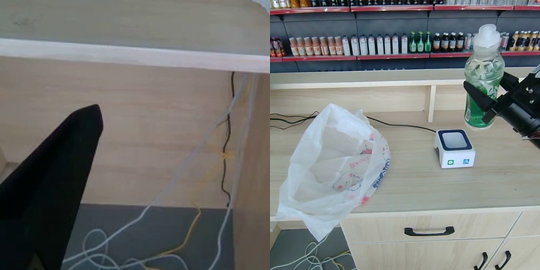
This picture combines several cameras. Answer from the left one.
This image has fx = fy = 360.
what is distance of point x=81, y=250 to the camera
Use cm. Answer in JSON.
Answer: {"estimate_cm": 121.0}
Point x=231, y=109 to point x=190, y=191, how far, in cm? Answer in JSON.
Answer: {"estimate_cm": 38.1}
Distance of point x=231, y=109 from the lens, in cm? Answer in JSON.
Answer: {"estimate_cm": 90.2}
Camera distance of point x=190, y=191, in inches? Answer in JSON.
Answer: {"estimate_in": 46.4}
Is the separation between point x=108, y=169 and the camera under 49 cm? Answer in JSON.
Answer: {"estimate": false}
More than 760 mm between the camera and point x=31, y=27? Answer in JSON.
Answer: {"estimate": false}
